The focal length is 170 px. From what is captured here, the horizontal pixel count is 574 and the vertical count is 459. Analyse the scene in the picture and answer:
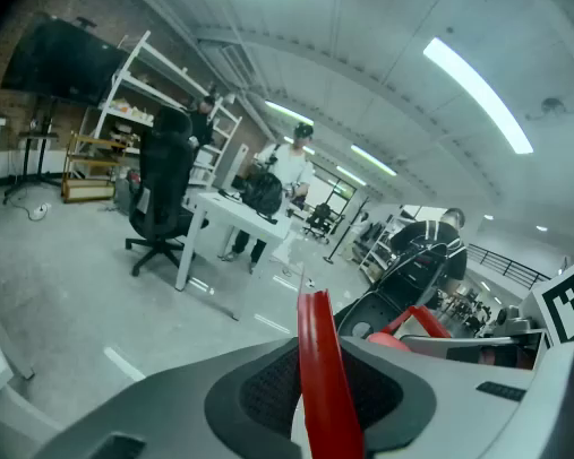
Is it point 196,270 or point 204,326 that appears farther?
point 196,270

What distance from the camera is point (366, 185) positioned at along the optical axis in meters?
5.178

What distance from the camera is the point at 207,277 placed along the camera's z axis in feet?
4.689

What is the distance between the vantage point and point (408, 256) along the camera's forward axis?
2.743 feet

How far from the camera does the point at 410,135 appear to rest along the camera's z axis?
7.740 feet

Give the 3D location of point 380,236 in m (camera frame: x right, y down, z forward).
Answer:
(2.623, 0.161, 4.361)

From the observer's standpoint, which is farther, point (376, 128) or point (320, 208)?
point (320, 208)

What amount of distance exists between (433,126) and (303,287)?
282.5 cm

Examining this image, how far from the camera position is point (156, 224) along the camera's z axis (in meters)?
1.000

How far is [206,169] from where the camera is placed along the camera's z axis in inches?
165.04

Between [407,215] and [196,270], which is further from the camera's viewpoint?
[407,215]

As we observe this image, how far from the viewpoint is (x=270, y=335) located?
1.157 m

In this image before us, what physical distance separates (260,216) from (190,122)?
71.9cm

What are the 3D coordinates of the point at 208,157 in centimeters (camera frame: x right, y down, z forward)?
(-173.1, -159.9, 362.1)

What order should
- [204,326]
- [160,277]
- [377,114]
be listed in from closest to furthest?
[204,326], [160,277], [377,114]

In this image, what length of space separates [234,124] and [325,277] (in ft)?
13.899

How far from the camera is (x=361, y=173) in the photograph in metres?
5.084

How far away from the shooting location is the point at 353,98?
2.440 metres

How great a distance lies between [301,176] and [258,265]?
1.007 meters

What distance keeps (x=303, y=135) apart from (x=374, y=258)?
3980 millimetres

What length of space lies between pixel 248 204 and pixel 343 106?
294.6cm

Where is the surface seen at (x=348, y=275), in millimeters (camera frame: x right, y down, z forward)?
(1313, 982, 3437)

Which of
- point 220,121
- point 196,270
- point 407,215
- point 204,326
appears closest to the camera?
point 204,326
